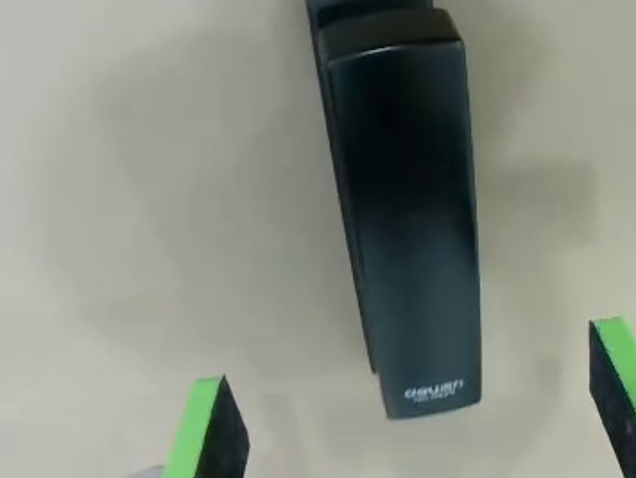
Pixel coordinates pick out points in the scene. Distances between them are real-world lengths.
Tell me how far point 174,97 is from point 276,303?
70 mm

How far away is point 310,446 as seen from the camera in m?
0.228

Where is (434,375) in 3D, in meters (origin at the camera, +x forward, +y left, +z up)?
(0.165, -0.030, -0.036)

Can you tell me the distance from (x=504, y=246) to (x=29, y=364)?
16.6 centimetres

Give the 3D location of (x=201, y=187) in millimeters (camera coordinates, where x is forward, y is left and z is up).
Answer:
(185, 34, 15)

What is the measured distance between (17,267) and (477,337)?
0.469ft

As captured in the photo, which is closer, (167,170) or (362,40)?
(362,40)

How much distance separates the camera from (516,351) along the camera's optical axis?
0.697 ft

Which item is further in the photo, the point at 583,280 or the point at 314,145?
the point at 583,280

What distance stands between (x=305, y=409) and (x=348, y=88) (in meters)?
0.134

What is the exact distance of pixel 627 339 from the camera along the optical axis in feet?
0.387

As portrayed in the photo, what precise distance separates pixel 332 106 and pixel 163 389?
0.437 feet

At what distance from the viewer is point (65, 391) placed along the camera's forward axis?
0.713ft

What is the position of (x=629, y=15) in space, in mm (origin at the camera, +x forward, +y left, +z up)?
(164, -89, 64)

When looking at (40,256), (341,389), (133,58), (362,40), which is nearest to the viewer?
(362,40)

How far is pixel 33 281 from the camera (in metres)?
0.198

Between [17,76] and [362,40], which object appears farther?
[17,76]

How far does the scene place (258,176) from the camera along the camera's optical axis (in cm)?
18.4

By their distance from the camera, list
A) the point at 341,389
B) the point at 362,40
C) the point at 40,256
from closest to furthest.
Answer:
the point at 362,40 → the point at 40,256 → the point at 341,389

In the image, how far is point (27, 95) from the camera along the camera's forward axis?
173mm

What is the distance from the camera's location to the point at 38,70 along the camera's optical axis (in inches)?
6.68

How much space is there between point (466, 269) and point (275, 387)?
96mm

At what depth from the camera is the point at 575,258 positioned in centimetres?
19.8
